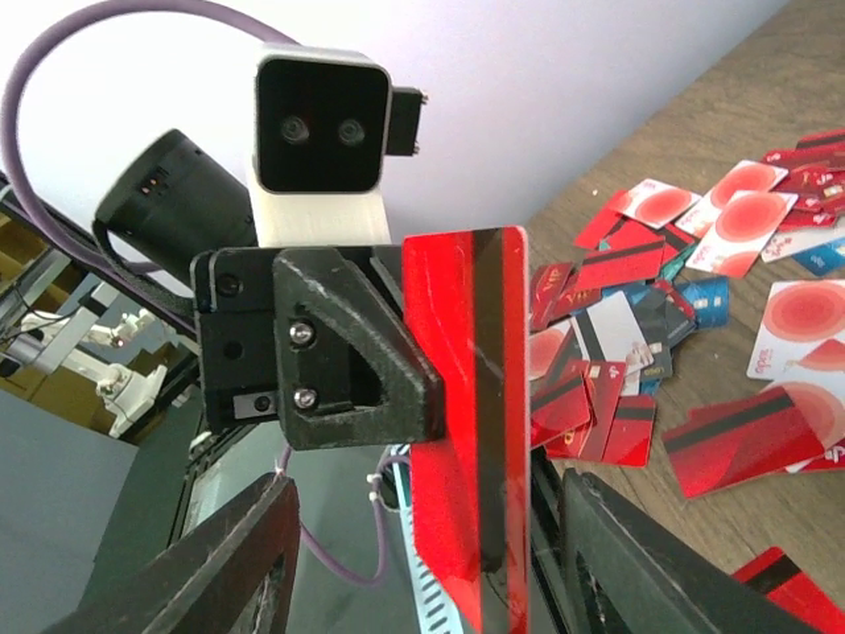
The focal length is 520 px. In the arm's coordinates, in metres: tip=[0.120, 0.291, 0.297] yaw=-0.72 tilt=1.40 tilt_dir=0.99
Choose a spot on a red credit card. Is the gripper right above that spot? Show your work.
Red credit card: at (465, 278)
Where the gripper would land: (491, 549)
Gap right in the picture: about 0.023 m (measured parallel to the ground, though from here the point appears left of the landing spot)
Gap up in the picture: about 0.034 m
Picture right, in the arm's axes = (cos(yaw), sin(yaw)) = (cos(-0.72), sin(-0.72)) = (0.752, -0.659)
Picture up, in the arm's axes = (-sin(yaw), cos(yaw)) = (0.659, 0.752)
Move = gap right * picture right + gap up * picture up = 0.023 * (0.752, -0.659) + 0.034 * (0.659, 0.752) = (0.040, 0.010) m
Goal = tip + move = (0.120, 0.291) + (0.040, 0.010) = (0.160, 0.301) m
Distance to move = sqrt(0.040^2 + 0.010^2) = 0.041 m
Lined up (within 0.02 m)? 0.041 >= 0.02, so no
